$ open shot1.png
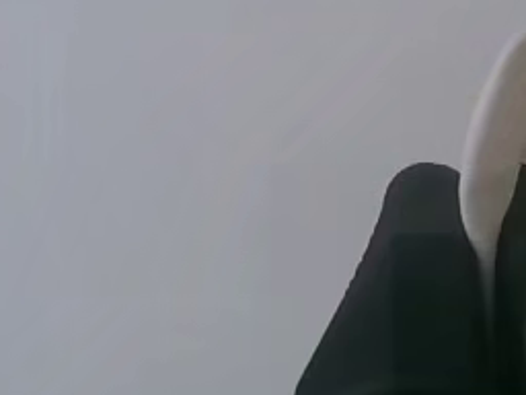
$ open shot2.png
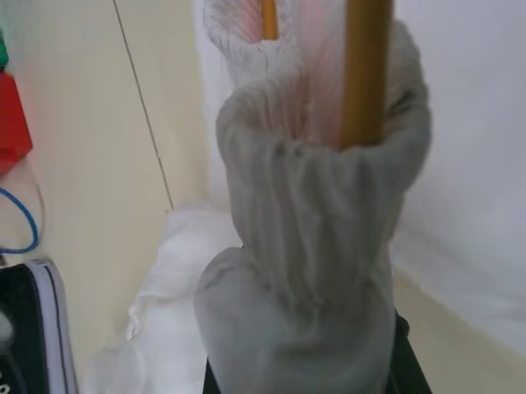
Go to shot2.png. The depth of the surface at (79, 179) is 335 mm.
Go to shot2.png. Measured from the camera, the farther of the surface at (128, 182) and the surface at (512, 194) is the surface at (128, 182).
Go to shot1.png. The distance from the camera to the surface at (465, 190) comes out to 81 mm.
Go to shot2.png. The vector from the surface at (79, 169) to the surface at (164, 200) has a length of 143 mm.
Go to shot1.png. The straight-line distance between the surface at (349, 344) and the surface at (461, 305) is 10 mm.
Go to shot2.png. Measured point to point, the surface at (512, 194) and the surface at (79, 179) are 356 mm apart.
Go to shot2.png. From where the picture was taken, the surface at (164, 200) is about 249 mm away.
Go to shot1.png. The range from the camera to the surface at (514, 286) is 67 mm.
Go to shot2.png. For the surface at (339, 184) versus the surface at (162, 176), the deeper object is the surface at (162, 176).
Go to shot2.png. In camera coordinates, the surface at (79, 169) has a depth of 333 mm.
